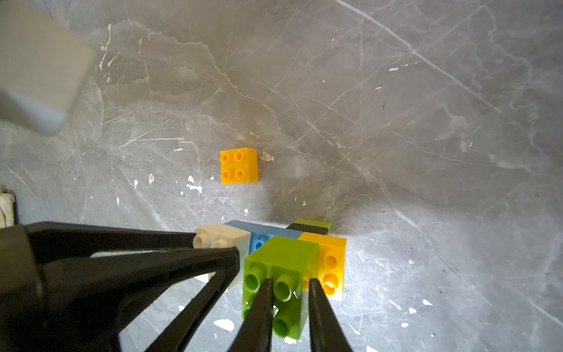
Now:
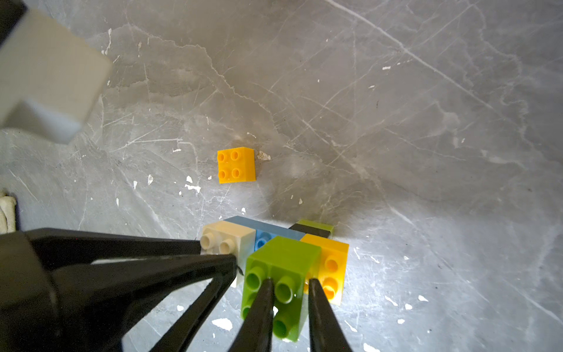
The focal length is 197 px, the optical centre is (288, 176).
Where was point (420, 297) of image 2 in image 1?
[424, 301]
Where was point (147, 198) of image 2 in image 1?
[148, 198]
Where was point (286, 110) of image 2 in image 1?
[290, 110]
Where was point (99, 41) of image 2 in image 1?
[99, 37]
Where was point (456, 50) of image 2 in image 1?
[466, 52]
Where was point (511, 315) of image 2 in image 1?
[516, 321]
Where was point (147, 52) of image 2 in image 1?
[148, 49]
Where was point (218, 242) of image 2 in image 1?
moved
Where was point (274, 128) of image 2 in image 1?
[278, 128]
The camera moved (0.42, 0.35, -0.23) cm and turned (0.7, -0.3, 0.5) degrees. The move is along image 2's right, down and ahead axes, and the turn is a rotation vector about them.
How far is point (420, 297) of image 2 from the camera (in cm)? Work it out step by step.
In image 1: (424, 301)
Lens distortion: small, but non-square pixels can throw off triangulation
Depth ≈ 15.2 cm
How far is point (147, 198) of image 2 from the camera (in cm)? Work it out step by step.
In image 1: (148, 198)
Lens distortion: small
Without the rotation = (148, 198) rotated by (-0.7, 0.3, -0.5) degrees = (150, 202)
Parallax in y = 202 - 198 = 4 px, too small to triangulate
Depth ≈ 23.8 cm
